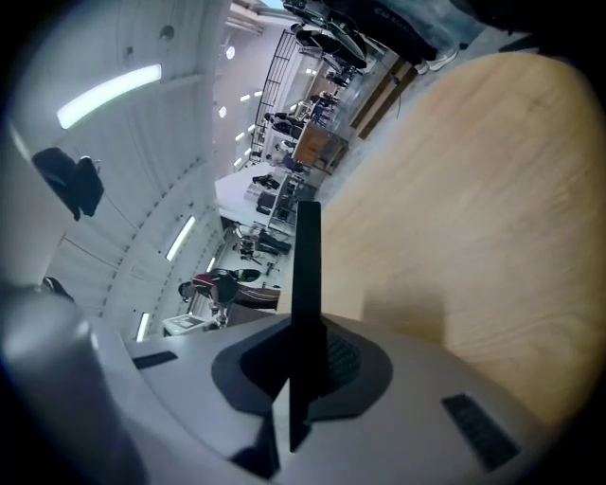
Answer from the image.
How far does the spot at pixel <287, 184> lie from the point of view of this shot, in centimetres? 294.3 cm
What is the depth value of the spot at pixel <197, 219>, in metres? 3.352 m
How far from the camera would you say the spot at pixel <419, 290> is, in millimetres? 129 mm
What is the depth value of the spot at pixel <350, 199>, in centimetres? 34.8 cm
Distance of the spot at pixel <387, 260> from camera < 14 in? Yep
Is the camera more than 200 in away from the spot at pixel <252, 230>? Nope
